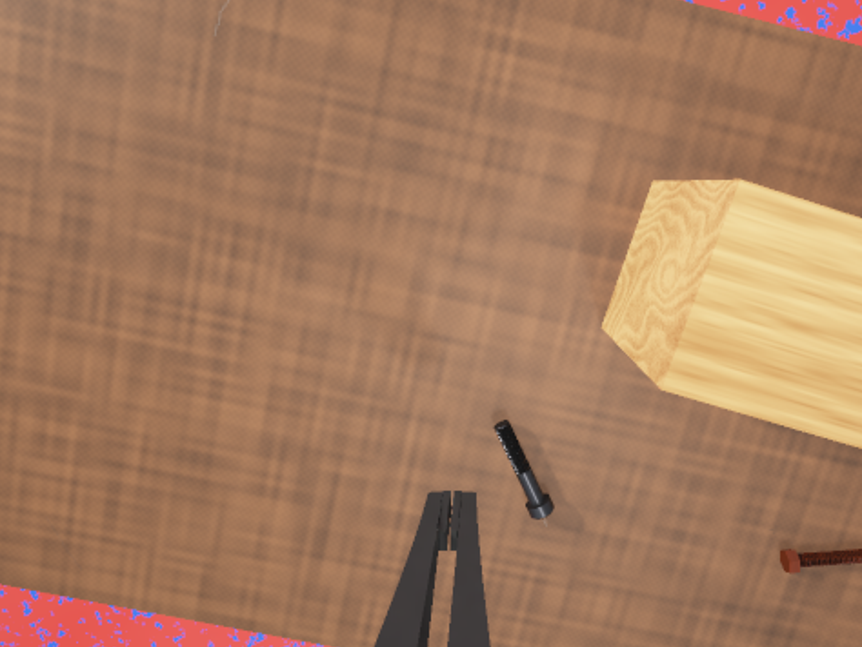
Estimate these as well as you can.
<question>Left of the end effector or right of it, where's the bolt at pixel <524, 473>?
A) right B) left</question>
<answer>A</answer>
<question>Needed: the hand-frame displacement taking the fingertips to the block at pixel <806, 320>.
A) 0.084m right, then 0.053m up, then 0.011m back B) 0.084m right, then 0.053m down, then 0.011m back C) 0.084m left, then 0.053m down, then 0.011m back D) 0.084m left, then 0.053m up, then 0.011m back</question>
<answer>A</answer>
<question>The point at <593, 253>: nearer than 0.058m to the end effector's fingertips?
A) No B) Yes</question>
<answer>A</answer>
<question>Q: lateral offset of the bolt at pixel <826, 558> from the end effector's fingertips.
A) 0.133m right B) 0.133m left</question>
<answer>A</answer>
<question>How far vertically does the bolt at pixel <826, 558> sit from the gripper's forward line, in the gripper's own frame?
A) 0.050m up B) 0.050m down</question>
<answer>B</answer>
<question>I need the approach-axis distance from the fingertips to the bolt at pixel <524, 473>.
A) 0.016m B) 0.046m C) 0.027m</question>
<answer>B</answer>
